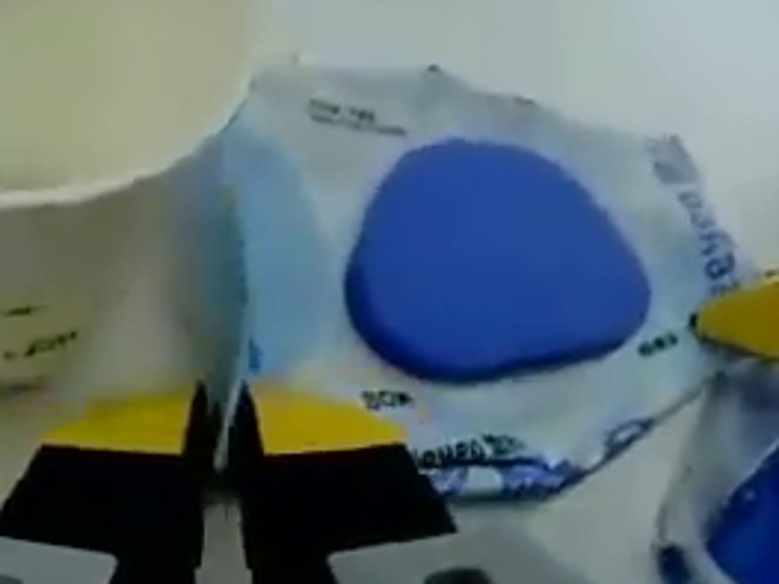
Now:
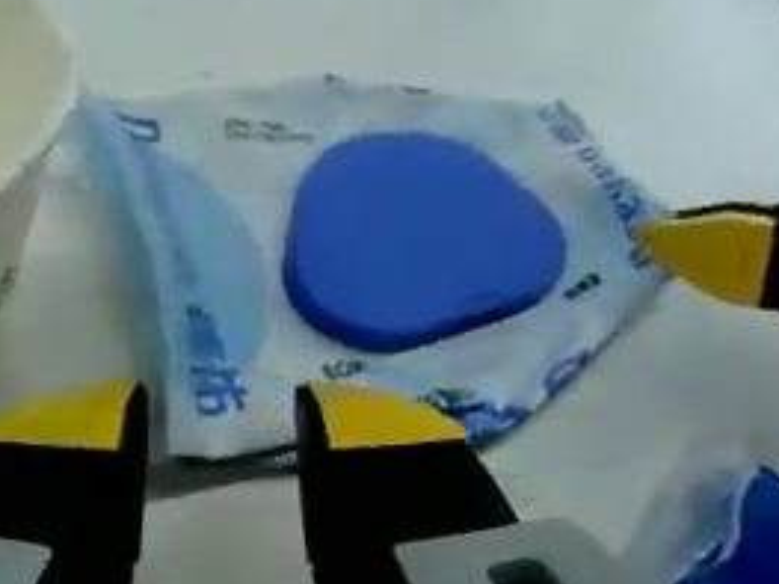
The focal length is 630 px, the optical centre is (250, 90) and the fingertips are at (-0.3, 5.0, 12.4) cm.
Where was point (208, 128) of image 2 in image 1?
[292, 107]
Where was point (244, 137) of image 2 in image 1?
[329, 122]
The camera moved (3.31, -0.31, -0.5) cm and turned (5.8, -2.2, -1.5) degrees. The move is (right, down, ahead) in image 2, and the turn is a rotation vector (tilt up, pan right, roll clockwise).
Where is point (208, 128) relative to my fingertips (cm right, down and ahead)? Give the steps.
Same point in image 1: (292, 107)
Lens distortion: small
With the camera's turn undone = (292, 107) rotated by (-5.8, 2.2, 1.5) degrees = (316, 173)
Disparity in x = 316 − 208 = 108 px
Pixels from centre = 316 − 250 = 66 px
Depth = (focal length × move right − pixels from centre × move ahead) ÷ disparity = (630 × 3.31 − 66 × (-0.5)) ÷ 108 = (2085.3 − (-33)) ÷ 108 = 2118.3 ÷ 108 = 19.6 cm
Right of the camera = (x − centre x) × depth ÷ focal length = (208 − 250) × 19.6 ÷ 630 = -1.3 cm
Down from the camera = (y − centre y) × depth ÷ focal length = (128 − 90) × 19.6 ÷ 630 = 1.2 cm
Offset = (right, down, depth) − fingertips = (-1.3, 1.2, 19.6) − (-0.3, 5.0, 12.4) = (-1.0, -3.8, 7.2) cm
Would the fingertips close on that exact spot? no
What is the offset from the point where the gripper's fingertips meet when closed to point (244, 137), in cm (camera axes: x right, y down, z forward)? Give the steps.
Same point in image 1: (329, 122)
Lens distortion: small
With the camera's turn undone = (329, 122) rotated by (-5.8, 2.2, 1.5) degrees = (353, 189)
Disparity in x = 353 − 244 = 109 px
Pixels from centre = 353 − 250 = 103 px
Depth = (focal length × move right − pixels from centre × move ahead) ÷ disparity = (630 × 3.31 − 103 × (-0.5)) ÷ 109 = (2085.3 − (-51.5)) ÷ 109 = 2136.8 ÷ 109 = 19.6 cm
Right of the camera = (x − centre x) × depth ÷ focal length = (244 − 250) × 19.6 ÷ 630 = -0.2 cm
Down from the camera = (y − centre y) × depth ÷ focal length = (137 − 90) × 19.6 ÷ 630 = 1.5 cm
Offset = (right, down, depth) − fingertips = (-0.2, 1.5, 19.6) − (-0.3, 5.0, 12.4) = (0.1, -3.5, 7.2) cm
Would the fingertips close on that exact spot? no
